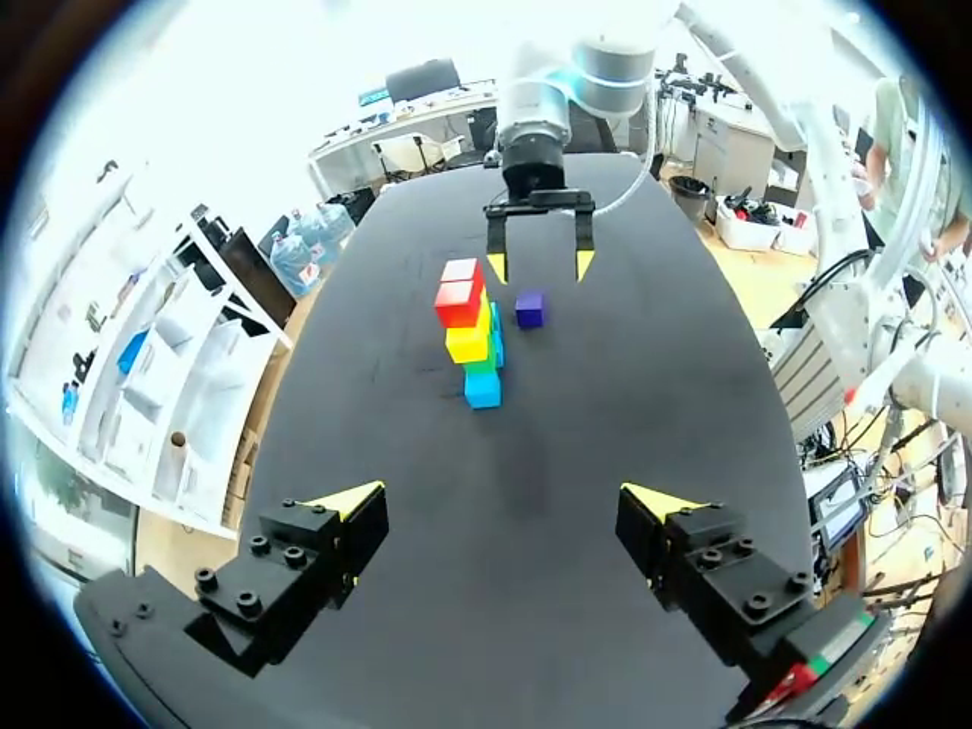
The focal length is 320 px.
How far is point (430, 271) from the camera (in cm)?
48.2
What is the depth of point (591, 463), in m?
0.282
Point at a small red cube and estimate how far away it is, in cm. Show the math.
Pixel: (457, 299)
Edges: (458, 281), (458, 327)
Span in pixels = 327 - 281 = 46 px
Physical span ≈ 4.0 cm
Distance = focal length · physical span / span in pixels = 320 · 4.0 / 46 = 27.8 cm
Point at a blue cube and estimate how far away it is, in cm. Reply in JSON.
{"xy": [483, 394], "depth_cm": 31.2}
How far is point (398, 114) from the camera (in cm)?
183.7
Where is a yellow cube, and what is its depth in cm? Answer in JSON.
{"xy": [467, 342], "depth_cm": 27.1}
